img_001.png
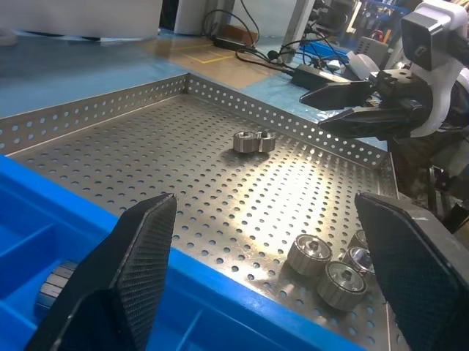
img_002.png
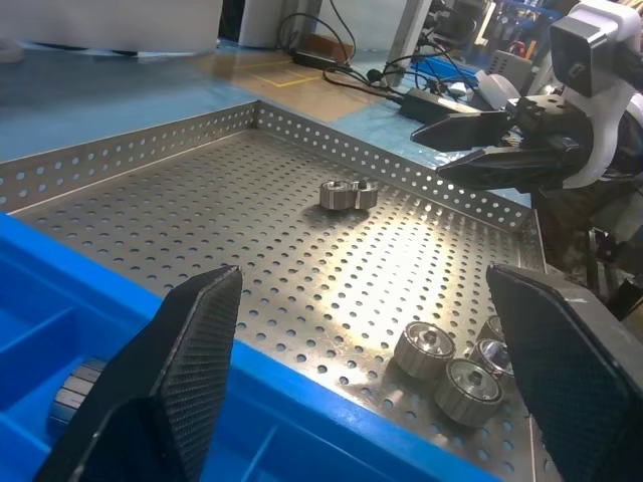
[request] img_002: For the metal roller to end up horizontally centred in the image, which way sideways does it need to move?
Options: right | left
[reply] left
